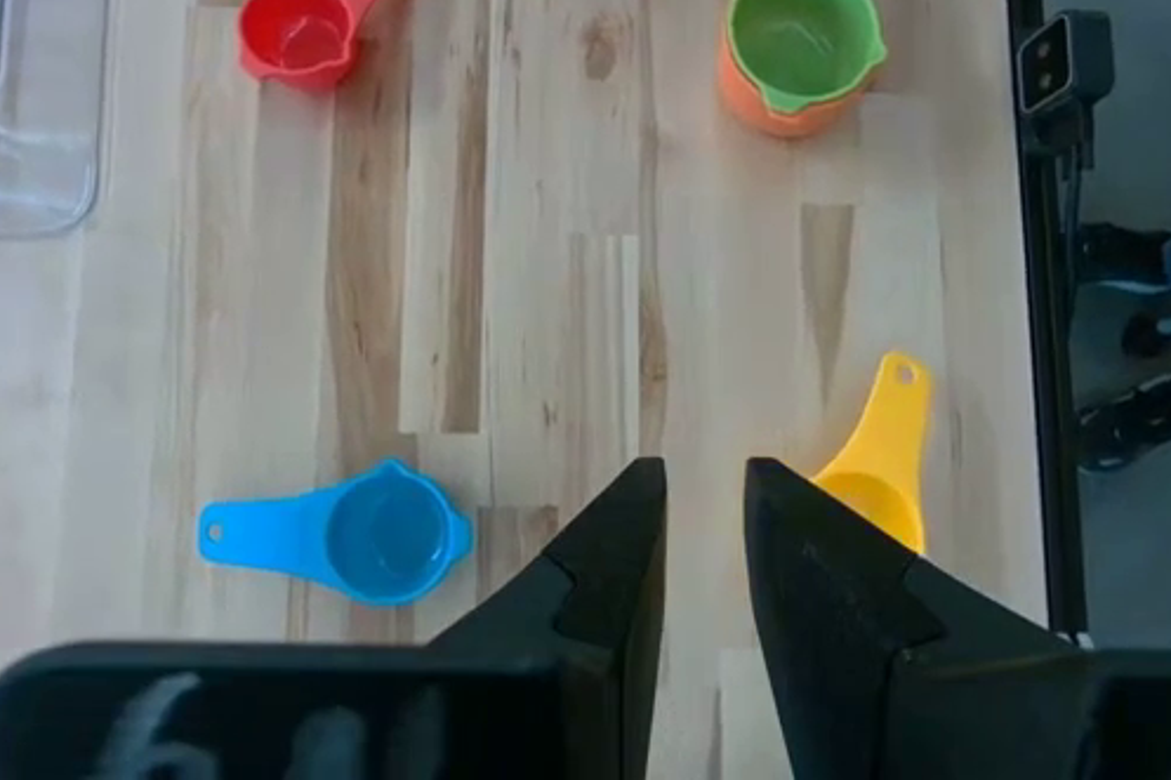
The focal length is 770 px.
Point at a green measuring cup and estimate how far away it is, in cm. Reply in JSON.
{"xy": [804, 17], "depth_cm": 43.4}
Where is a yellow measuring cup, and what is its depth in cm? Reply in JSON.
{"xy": [870, 474], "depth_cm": 38.7}
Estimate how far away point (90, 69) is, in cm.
43.4
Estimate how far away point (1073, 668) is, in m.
0.039
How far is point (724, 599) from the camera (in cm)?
41.6
